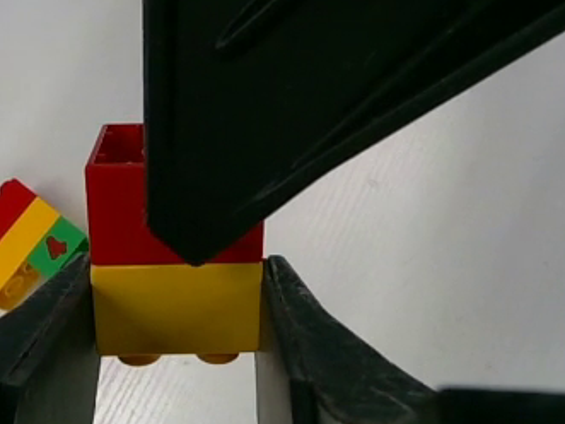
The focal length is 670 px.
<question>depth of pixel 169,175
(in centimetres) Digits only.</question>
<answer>9.9</answer>
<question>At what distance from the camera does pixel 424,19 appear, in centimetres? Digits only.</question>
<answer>8.8</answer>
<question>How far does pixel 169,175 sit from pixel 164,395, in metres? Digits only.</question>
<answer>0.283</answer>
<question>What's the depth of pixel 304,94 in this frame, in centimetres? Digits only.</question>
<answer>9.3</answer>
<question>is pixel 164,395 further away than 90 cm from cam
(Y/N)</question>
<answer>N.</answer>
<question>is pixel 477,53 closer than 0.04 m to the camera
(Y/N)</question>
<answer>N.</answer>
